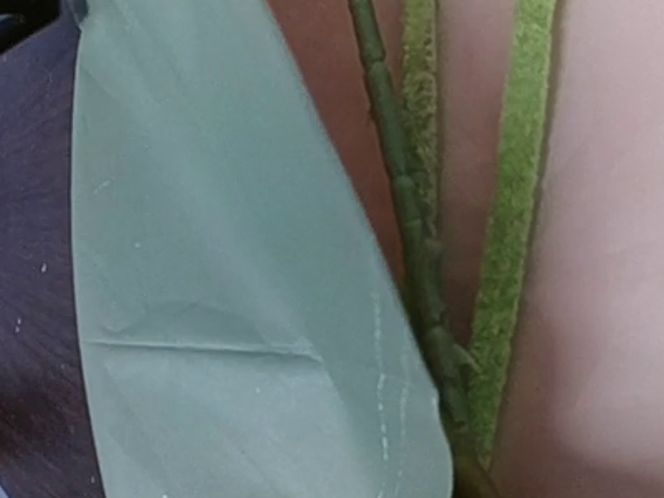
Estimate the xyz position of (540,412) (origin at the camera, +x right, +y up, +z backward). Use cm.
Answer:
(3.4, -2.7, -8.6)

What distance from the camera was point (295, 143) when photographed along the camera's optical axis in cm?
12.2

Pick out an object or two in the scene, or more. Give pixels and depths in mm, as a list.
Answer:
- stems [414, 199]: 107 mm

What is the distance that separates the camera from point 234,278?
13.5 cm

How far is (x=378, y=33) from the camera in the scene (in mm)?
115

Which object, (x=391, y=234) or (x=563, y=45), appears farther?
(x=391, y=234)

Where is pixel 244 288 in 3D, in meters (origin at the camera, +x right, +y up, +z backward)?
(-0.021, -0.009, -0.132)

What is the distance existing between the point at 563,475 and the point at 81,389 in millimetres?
186

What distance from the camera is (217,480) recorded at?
13.7 centimetres

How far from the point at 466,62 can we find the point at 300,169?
4.2 centimetres

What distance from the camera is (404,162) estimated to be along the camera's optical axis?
0.11 meters

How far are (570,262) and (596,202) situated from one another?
0.42 inches

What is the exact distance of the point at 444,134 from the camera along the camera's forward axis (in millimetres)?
103

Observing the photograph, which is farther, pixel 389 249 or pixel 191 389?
pixel 191 389

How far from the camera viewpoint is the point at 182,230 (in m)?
0.15

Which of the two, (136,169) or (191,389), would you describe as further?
(136,169)

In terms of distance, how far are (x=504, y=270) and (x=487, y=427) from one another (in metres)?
0.03

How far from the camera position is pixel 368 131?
4.60 inches
